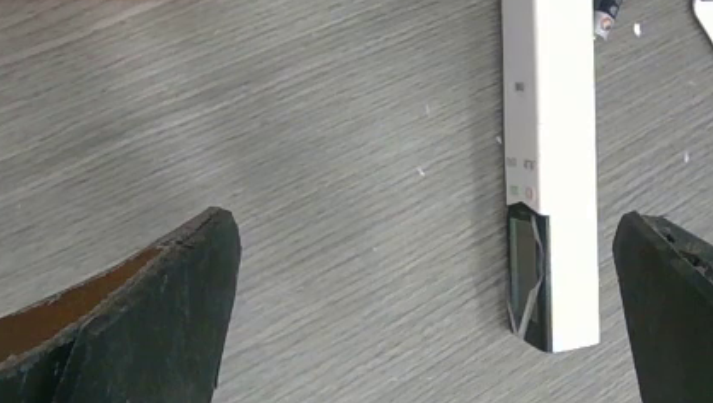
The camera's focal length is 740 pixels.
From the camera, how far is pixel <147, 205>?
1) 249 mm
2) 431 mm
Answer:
1
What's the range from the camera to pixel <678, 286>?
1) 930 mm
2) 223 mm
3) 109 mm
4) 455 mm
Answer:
3
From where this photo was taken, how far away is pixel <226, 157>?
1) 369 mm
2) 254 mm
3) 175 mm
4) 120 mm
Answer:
2
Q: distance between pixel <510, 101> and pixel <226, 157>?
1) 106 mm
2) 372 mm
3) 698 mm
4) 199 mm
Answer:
1
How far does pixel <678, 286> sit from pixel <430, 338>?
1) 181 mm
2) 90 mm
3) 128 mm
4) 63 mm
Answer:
1
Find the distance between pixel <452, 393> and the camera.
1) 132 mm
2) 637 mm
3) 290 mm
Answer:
3
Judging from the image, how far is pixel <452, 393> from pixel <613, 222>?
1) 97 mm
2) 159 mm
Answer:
1
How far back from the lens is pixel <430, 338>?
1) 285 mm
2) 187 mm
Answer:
1
